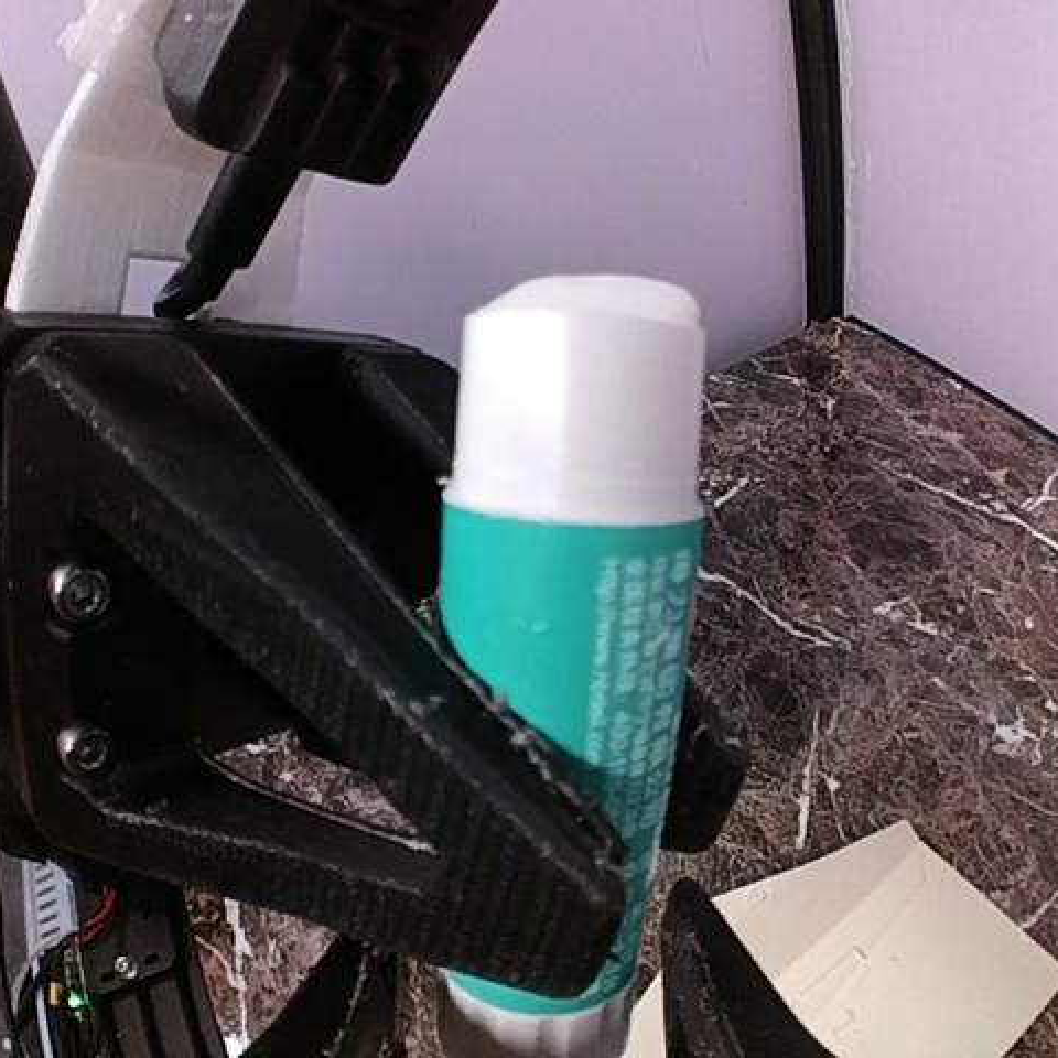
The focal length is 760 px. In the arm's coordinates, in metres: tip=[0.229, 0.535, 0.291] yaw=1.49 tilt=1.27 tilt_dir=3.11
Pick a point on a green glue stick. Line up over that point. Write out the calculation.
Green glue stick: at (576, 516)
Spot straight below the gripper: (535, 914)
Gap right in the image ≈ 0.013 m
Gap up in the image ≈ 0.009 m
Image right, in the arm's axes = (cos(yaw), sin(yaw)) = (cos(1.49), sin(1.49)) = (0.081, 0.997)
Image up, in the arm's axes = (-sin(yaw), cos(yaw)) = (-0.997, 0.081)
Move = gap right · image right + gap up · image up = 0.013 · (0.081, 0.997) + 0.009 · (-0.997, 0.081) = (-0.008, 0.014) m
Target = tip + move = (0.229, 0.535) + (-0.008, 0.014) = (0.221, 0.549) m
Length of the move = √((-0.008)² + 0.014²) = 0.016 m
Lined up already (within 0.02 m)? 0.016 < 0.02, so yes
